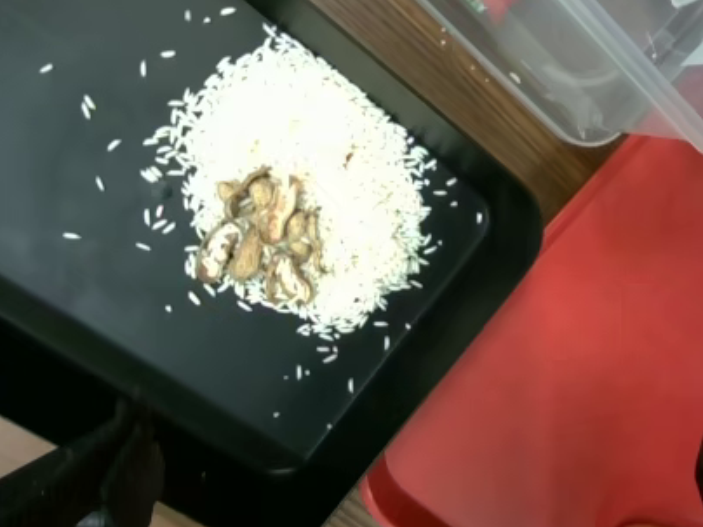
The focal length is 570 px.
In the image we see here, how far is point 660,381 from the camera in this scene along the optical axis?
281mm

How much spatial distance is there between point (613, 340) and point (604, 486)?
3.28 inches

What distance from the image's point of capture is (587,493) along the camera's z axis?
11.48 inches

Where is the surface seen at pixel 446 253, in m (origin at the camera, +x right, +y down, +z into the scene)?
(0.044, -0.005, 0.258)

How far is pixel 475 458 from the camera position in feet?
0.927

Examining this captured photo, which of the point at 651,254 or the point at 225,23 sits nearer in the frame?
the point at 225,23

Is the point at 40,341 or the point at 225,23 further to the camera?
the point at 40,341

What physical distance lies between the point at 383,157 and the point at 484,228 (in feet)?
0.189

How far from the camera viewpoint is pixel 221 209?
0.245 metres

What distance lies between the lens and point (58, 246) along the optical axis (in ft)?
0.815

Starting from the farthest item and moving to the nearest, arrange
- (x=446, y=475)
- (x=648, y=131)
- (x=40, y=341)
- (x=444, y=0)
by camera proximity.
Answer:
(x=446, y=475)
(x=40, y=341)
(x=444, y=0)
(x=648, y=131)

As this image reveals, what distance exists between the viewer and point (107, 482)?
0.088 metres

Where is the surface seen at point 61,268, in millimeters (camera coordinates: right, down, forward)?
(-118, 2, 250)

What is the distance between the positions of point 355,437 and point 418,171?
122 mm

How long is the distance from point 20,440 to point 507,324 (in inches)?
8.79

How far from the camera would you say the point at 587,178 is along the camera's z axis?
10.15 inches

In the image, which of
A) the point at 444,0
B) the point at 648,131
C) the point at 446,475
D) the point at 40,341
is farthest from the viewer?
the point at 446,475

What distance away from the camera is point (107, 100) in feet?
0.777

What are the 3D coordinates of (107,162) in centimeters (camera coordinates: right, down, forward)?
(-9.8, -4.1, 24.2)

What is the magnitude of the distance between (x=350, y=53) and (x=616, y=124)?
0.124 meters

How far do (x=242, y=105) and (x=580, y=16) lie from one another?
139 millimetres

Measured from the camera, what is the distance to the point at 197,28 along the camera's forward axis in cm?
23.2
